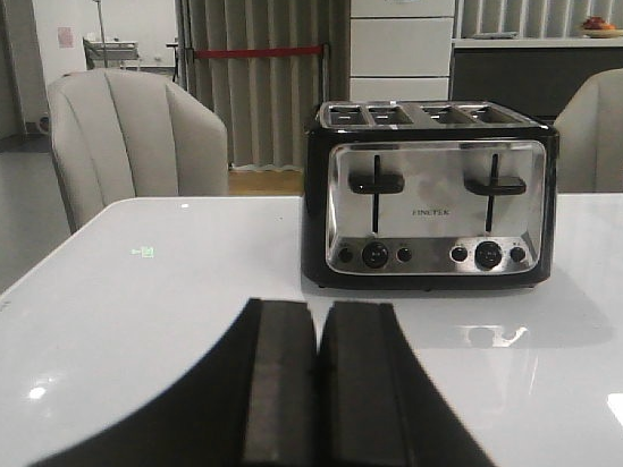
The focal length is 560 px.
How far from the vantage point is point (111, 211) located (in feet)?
2.843

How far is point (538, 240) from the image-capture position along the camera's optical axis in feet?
1.850

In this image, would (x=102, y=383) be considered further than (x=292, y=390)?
Yes

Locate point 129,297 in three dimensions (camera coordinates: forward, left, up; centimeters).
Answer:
(59.3, 19.1, -6.7)

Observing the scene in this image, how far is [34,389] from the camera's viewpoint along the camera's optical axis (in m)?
0.444

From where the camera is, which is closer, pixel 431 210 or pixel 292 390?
pixel 292 390

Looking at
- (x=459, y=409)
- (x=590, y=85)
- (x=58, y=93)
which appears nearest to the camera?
(x=459, y=409)

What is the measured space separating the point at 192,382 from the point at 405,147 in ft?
1.554

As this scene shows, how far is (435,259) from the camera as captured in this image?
56.7cm

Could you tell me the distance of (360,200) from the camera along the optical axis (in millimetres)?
552

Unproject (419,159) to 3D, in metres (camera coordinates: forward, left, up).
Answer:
(0.538, -0.105, 0.072)

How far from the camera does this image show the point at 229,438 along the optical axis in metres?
0.071

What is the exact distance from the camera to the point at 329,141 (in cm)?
53.8

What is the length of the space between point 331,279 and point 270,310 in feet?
1.543

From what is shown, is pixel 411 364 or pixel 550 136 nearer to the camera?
pixel 411 364

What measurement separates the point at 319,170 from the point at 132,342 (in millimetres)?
235

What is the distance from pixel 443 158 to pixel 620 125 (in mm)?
1342

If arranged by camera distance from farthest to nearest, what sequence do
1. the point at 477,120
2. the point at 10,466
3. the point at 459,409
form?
the point at 477,120
the point at 459,409
the point at 10,466

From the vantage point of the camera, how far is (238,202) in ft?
2.962

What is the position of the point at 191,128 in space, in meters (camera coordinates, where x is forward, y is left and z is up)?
(1.621, 0.350, 0.306)

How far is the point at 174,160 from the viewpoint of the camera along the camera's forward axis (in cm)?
165.5

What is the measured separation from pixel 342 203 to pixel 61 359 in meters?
0.287

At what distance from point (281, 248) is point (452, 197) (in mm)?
248
